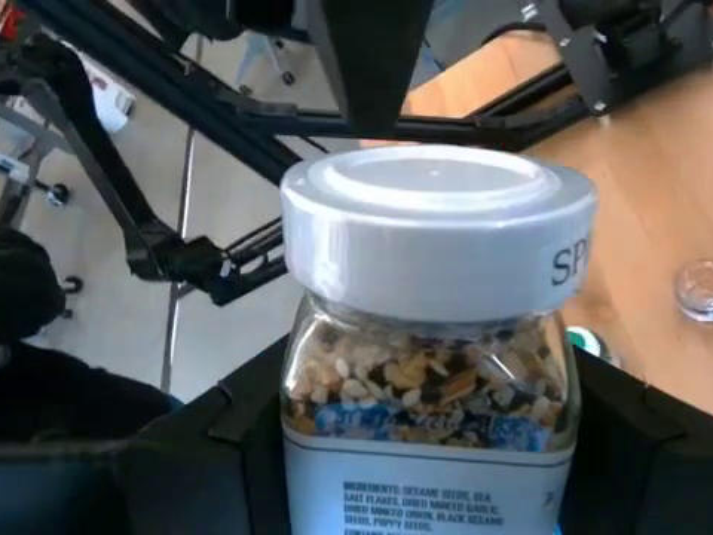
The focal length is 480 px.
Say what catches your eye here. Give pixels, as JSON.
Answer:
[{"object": "clear spice jar", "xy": [418, 370]}]

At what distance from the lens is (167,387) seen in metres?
2.260

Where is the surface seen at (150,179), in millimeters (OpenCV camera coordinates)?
(-1377, -595, 3271)

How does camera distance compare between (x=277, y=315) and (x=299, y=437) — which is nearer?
(x=299, y=437)

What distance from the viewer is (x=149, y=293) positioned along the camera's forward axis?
2692 mm

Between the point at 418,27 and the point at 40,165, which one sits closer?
the point at 418,27

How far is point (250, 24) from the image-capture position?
18.0 cm

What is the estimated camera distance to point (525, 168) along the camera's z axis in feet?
0.241

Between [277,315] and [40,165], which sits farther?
[40,165]

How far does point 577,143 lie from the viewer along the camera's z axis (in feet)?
1.631

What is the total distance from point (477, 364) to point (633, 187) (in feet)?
1.516

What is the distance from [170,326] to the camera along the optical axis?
7.999 feet

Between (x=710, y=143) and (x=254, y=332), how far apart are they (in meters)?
1.814

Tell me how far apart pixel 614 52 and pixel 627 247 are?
19.4 centimetres

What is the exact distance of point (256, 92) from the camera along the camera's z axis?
276.2 centimetres

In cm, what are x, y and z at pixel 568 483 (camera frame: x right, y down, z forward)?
(3.4, 3.5, 7.7)

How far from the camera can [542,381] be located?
6.3cm

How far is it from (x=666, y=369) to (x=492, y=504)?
38.8 centimetres
